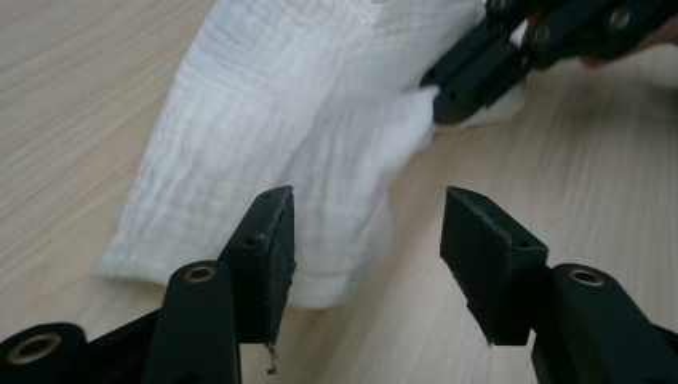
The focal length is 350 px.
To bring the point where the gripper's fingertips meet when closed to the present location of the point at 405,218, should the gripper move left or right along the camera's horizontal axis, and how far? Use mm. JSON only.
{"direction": "right", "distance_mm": 24}

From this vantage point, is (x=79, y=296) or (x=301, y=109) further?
(x=301, y=109)

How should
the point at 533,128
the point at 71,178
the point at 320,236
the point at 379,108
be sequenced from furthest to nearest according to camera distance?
the point at 533,128, the point at 71,178, the point at 379,108, the point at 320,236

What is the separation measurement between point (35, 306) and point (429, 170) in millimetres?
187

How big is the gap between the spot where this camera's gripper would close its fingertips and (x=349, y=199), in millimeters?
9

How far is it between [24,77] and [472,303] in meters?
0.249

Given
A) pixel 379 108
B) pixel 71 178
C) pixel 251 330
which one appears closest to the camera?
pixel 251 330

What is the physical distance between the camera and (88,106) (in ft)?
0.611

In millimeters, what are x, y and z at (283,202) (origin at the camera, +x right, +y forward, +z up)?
(-14, 89, -3)

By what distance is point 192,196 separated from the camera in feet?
0.505

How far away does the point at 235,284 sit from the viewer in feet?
0.231

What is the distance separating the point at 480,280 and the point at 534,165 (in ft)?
0.499

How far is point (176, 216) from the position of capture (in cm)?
15.0

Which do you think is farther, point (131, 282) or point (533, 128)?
point (533, 128)

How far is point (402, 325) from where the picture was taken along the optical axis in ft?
0.488

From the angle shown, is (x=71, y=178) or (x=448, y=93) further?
(x=71, y=178)

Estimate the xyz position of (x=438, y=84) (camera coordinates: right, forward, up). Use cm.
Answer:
(4.1, 14.3, 4.5)

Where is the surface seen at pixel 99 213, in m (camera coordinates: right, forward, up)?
(-0.109, 0.157, -0.010)

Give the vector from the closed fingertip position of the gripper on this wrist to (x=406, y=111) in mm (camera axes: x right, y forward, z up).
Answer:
(17, 23, 39)

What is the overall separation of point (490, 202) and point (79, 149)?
7.48 inches

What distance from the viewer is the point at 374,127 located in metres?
0.131

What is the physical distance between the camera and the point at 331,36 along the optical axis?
0.201 meters

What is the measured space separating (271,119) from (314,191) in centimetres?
7.4

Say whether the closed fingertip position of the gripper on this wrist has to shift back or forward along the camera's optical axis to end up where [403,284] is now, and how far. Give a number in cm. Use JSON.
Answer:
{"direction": "forward", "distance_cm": 4.4}

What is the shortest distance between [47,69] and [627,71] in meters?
0.389

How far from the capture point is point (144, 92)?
0.641 feet

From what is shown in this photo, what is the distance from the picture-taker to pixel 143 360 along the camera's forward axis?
0.197 ft
